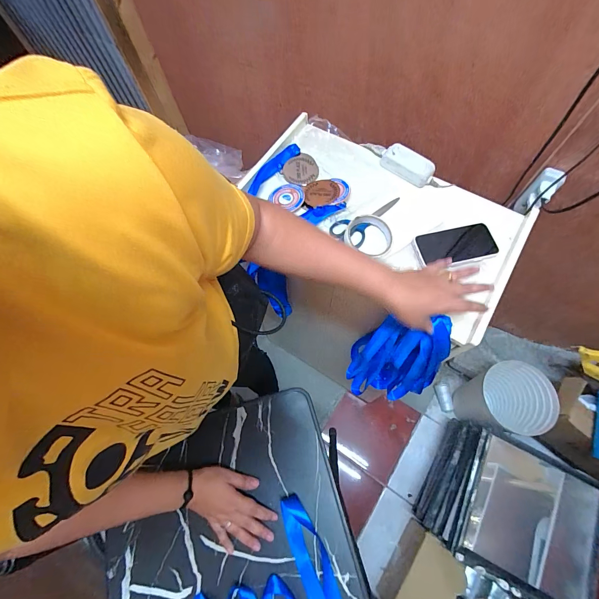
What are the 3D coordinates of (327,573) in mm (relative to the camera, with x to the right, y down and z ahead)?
(44, 441, 512)

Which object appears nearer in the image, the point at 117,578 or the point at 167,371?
the point at 167,371

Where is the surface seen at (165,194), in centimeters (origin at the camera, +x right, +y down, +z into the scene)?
(-7.1, -5.6, 16.8)

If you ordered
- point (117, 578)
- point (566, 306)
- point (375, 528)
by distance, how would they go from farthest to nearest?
1. point (375, 528)
2. point (566, 306)
3. point (117, 578)

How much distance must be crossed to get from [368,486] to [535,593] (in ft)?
1.710

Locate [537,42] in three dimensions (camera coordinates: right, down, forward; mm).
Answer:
(421, -454, 562)

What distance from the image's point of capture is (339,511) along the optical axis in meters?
0.546

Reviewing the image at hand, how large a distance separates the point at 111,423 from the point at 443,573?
1.118 m

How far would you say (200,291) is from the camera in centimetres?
24.9

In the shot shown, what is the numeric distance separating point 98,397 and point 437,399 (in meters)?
1.293

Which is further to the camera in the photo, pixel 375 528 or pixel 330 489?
pixel 375 528

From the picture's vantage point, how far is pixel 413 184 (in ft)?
2.134

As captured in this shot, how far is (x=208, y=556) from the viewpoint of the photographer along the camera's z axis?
1.740 ft

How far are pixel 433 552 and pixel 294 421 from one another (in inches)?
30.09

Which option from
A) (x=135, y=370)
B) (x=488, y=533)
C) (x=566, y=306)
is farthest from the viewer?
(x=488, y=533)

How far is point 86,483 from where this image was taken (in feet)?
0.902

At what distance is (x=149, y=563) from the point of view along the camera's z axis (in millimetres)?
530

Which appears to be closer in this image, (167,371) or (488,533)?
(167,371)

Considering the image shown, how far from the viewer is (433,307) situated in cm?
44.0

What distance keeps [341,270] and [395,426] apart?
1.018m

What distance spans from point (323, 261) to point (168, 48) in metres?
0.952

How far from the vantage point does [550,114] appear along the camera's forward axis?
62.6cm

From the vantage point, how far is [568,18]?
0.525 meters
